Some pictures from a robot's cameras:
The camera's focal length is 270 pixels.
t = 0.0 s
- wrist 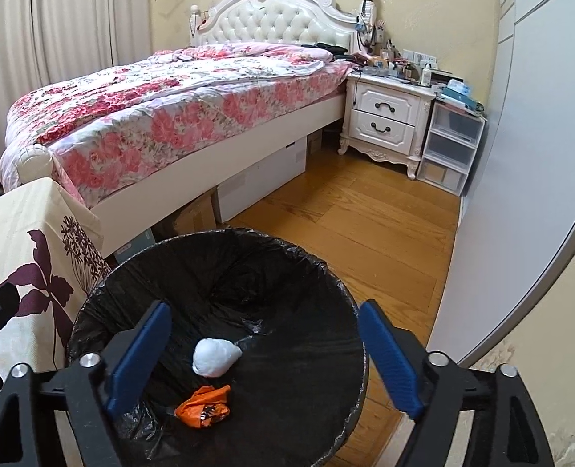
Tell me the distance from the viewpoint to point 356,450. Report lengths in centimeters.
53.2 centimetres
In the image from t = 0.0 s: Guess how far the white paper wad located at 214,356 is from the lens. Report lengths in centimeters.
26.8 centimetres
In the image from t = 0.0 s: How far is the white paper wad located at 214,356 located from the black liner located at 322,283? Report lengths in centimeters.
14.0 centimetres
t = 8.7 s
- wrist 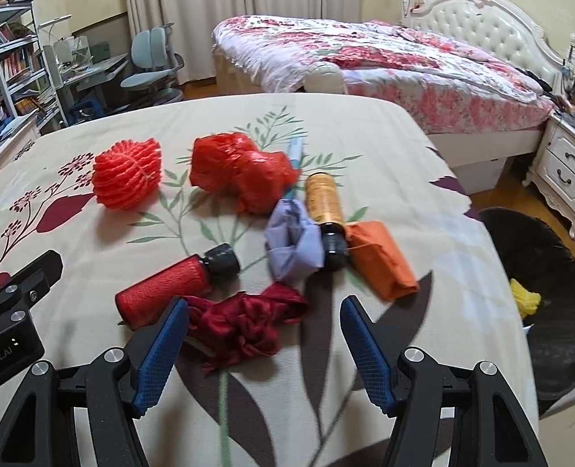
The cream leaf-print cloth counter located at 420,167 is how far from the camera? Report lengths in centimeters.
24.5 centimetres
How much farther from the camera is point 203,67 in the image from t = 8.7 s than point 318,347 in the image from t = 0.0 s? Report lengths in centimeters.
209.8 centimetres
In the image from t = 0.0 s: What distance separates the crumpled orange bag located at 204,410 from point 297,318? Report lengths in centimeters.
14.2 centimetres
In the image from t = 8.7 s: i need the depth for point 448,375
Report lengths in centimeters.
7.2 centimetres
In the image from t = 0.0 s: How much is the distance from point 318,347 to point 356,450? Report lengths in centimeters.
55.5 centimetres
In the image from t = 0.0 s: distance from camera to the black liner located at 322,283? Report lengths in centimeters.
26.5 centimetres
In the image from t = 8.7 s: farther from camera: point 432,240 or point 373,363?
Point 432,240
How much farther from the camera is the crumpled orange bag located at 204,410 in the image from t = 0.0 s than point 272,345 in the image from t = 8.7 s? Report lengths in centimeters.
11.0 centimetres
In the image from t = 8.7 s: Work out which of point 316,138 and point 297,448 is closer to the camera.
Point 297,448
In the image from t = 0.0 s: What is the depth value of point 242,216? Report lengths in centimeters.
122.7 centimetres
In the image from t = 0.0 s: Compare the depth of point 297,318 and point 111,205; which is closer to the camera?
Point 297,318
